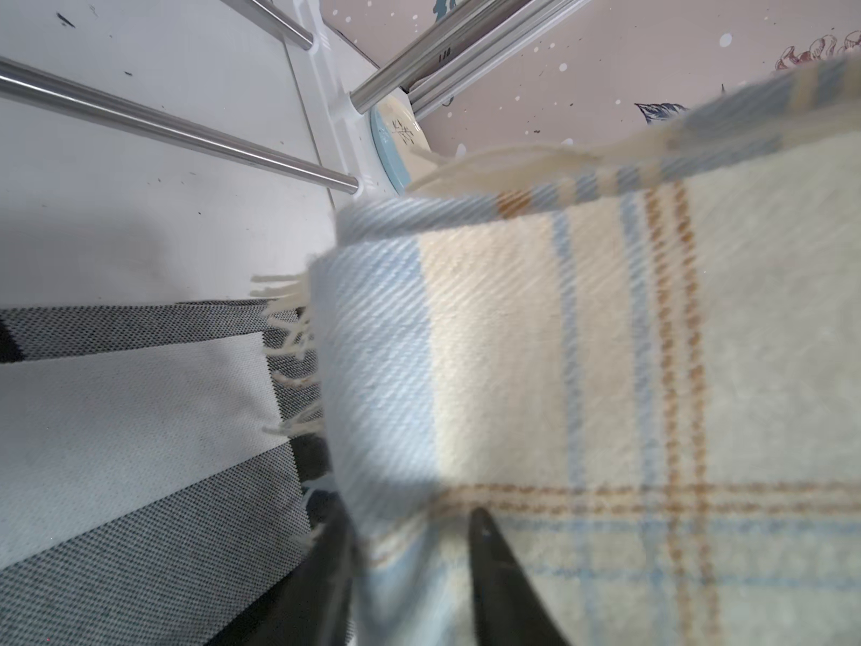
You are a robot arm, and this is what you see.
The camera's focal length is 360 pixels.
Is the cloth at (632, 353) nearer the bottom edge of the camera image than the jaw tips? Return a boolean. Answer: false
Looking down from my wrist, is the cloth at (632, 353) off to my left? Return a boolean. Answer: false
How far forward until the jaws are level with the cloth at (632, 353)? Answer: approx. 0.2 inches
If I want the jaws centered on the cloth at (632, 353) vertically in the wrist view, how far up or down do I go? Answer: 1.8 inches up
